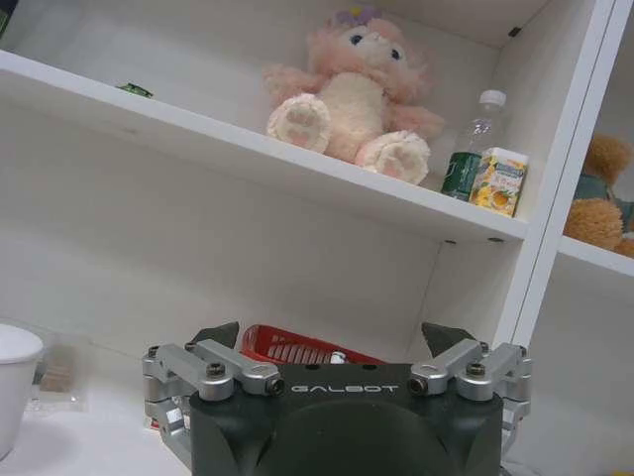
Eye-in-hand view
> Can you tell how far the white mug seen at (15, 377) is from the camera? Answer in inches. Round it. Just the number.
12
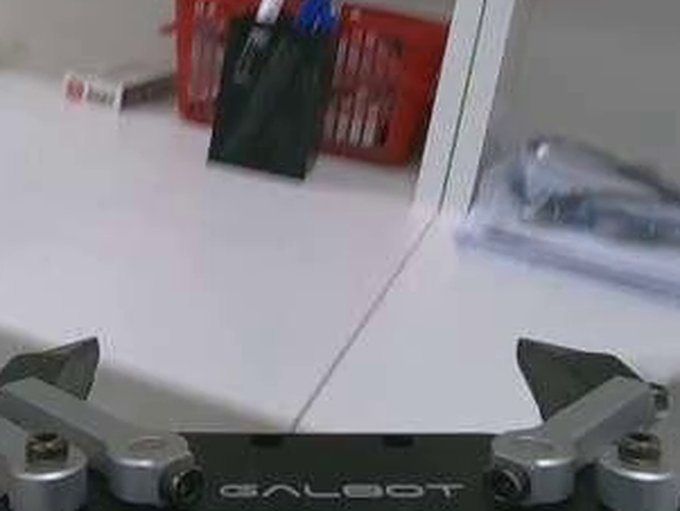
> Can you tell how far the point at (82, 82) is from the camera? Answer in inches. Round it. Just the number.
29
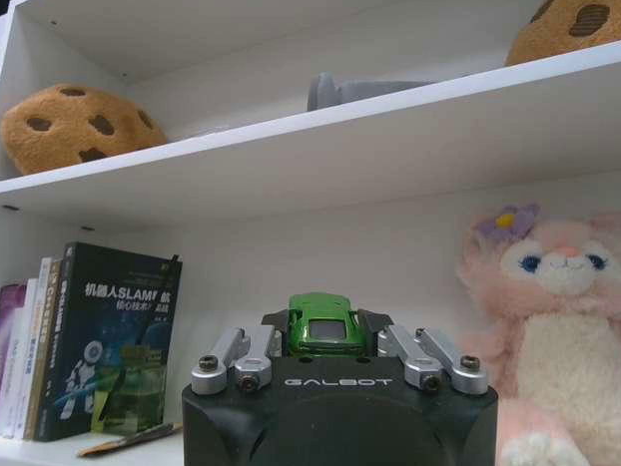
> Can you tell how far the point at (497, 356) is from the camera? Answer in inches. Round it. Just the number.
15
